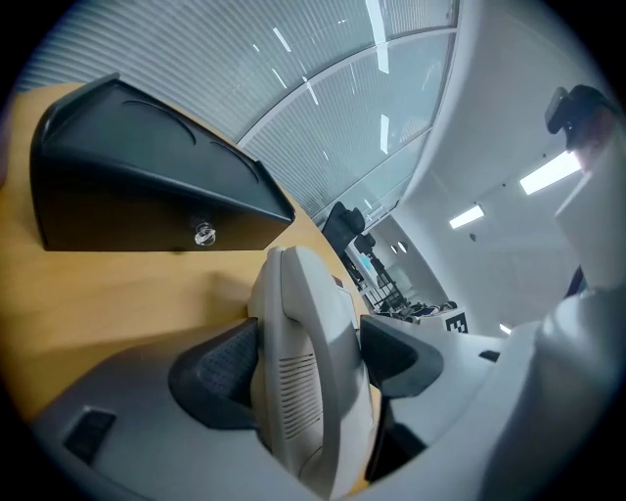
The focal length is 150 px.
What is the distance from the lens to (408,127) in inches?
38.26

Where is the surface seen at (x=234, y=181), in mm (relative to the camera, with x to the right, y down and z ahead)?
(-81, -69, 134)

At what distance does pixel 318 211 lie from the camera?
1549 mm

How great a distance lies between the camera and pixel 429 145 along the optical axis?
4.819 ft

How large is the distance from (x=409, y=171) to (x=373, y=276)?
1793 mm

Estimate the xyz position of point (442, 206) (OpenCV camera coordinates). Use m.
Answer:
(3.352, -1.072, 3.014)

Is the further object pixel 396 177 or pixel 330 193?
pixel 396 177

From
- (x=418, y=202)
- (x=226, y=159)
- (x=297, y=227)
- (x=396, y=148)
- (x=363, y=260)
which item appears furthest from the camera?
(x=418, y=202)

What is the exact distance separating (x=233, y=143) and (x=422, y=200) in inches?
178.47

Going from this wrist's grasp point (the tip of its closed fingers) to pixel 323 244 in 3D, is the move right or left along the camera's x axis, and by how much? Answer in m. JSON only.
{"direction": "right", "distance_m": 0.038}

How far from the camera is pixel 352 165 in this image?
1137 millimetres

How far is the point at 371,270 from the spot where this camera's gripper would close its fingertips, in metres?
1.858

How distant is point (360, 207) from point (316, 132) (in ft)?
5.486

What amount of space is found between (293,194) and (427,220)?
13.941ft

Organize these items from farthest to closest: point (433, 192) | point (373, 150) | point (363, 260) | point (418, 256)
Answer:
point (418, 256) > point (433, 192) > point (363, 260) > point (373, 150)

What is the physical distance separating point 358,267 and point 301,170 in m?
1.126

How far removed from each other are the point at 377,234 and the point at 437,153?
3165 millimetres

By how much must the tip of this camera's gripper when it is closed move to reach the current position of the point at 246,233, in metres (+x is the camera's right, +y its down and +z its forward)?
(-0.085, -0.071, 0.055)

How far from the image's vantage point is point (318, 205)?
144.0 cm

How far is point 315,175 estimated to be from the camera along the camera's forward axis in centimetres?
101.8

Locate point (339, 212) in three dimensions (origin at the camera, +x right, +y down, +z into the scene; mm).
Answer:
(236, -309, 1246)

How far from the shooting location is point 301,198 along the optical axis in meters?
1.180

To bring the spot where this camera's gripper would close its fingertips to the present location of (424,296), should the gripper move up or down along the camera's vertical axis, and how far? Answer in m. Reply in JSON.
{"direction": "down", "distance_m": 1.577}

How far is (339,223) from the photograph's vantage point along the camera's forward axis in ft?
4.283

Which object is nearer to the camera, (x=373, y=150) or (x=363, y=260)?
(x=373, y=150)

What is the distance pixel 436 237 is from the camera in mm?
3534
